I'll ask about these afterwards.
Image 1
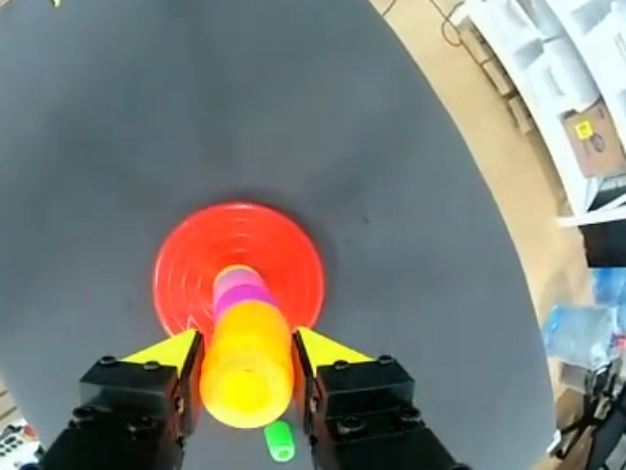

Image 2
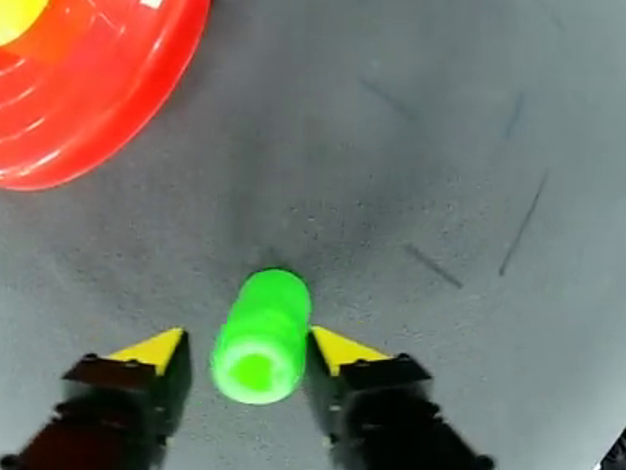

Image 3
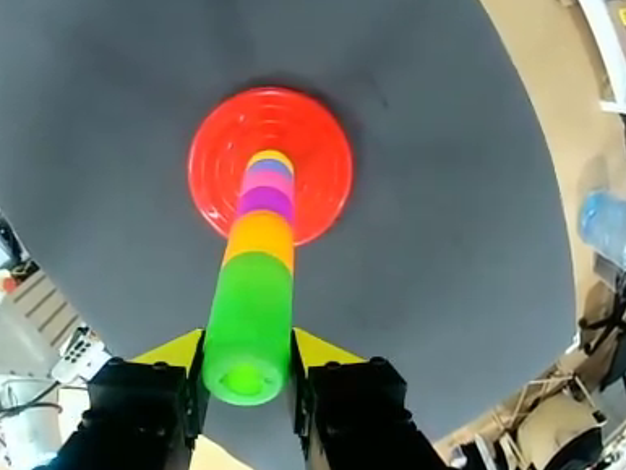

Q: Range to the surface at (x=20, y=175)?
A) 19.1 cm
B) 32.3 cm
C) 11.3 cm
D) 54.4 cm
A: B)
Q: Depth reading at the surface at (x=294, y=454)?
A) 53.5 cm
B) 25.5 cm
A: A)
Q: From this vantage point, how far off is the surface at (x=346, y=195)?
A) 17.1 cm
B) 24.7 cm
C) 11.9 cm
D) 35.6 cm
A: D)
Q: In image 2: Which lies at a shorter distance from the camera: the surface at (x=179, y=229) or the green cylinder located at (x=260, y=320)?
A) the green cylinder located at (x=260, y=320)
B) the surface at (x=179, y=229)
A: A)
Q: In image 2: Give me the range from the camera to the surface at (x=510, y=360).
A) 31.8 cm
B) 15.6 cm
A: B)
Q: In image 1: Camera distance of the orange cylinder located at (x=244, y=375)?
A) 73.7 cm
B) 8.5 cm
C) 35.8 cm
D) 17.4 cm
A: B)
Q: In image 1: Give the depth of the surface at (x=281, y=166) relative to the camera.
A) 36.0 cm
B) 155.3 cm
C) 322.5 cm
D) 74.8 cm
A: A)
